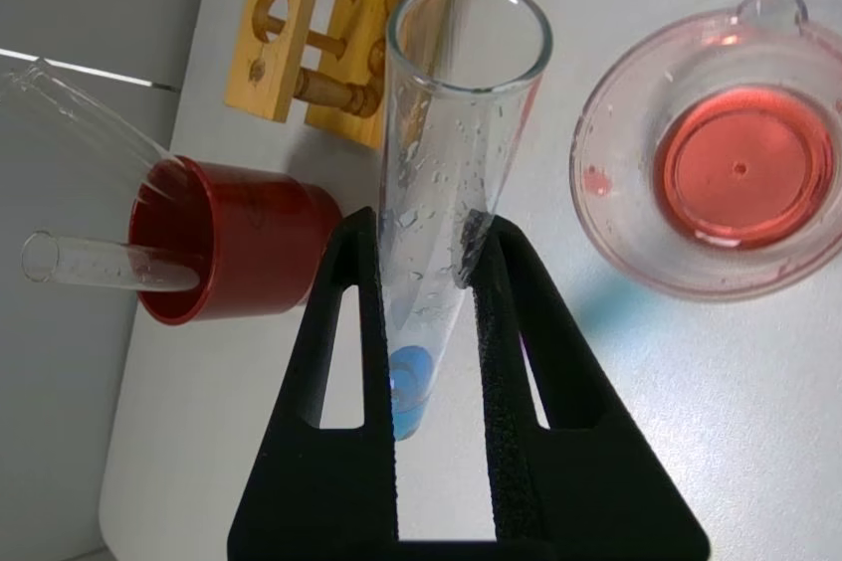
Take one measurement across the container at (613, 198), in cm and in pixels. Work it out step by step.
True size ≈ 10.2 cm
Opposite edges: (683, 19), (778, 290)
Size in pixels = √((778 - 683)² + (290 - 19)²) = 287 px
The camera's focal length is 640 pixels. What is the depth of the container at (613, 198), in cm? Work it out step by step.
Distance from the camera = focal length × true size / size in pixels = 640 × 10.2 / 287 = 22.7 cm
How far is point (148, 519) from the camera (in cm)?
49.9
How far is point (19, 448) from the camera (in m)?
0.491
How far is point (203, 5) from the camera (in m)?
0.451
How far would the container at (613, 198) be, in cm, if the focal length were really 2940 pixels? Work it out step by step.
Distance from the camera = focal length × true size / size in pixels = 2940 × 10.2 / 287 = 104.5 cm
